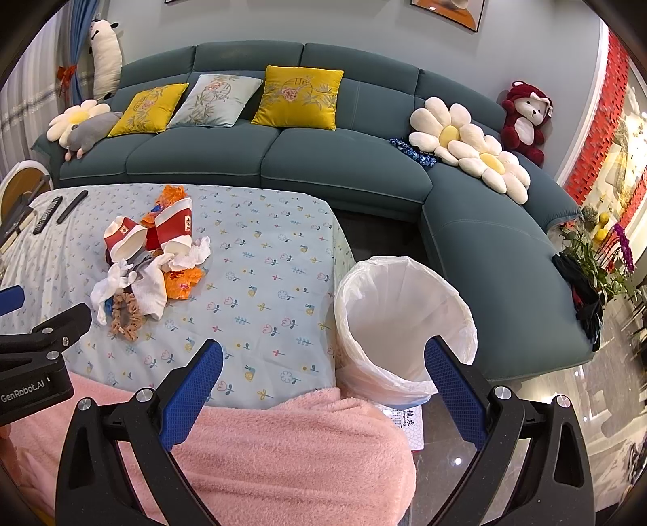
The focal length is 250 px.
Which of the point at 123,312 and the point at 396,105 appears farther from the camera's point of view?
the point at 396,105

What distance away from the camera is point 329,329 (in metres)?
0.36

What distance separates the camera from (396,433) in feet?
0.83

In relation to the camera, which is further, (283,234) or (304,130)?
(304,130)

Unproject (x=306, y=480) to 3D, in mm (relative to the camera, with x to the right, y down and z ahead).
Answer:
(-18, 205, 184)

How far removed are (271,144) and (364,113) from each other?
0.60m

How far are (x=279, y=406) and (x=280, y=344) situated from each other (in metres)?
0.09

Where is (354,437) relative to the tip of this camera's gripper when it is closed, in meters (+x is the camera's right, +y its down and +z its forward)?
(0.032, 0.147, 0.104)

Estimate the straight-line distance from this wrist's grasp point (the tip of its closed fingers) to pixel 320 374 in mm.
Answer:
209

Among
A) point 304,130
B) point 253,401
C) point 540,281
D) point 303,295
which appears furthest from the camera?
point 304,130

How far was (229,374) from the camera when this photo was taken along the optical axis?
29.1cm

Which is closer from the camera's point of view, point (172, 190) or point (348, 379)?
point (348, 379)

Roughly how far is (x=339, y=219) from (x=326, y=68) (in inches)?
35.70

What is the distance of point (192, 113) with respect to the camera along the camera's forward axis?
0.95m

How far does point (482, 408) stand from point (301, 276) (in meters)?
0.38

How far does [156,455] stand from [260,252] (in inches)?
16.48

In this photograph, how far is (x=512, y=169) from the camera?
40.06 inches

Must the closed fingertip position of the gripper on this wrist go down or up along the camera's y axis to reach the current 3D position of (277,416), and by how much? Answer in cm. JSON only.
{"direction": "down", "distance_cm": 12.8}

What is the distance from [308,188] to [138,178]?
795mm

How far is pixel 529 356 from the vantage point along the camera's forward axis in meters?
0.46

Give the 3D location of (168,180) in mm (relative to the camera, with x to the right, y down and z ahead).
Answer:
(-673, -393, 870)

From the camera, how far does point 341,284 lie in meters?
0.38

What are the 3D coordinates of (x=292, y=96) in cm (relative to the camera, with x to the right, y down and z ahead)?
(-15.9, -86.6, 100.9)

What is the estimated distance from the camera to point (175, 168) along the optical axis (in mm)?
849

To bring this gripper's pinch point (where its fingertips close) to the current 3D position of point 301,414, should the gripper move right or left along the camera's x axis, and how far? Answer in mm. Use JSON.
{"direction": "left", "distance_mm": 28}

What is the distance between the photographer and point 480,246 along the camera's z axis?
25.67 inches

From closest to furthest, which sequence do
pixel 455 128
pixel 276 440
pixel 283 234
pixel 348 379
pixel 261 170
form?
1. pixel 276 440
2. pixel 348 379
3. pixel 283 234
4. pixel 261 170
5. pixel 455 128
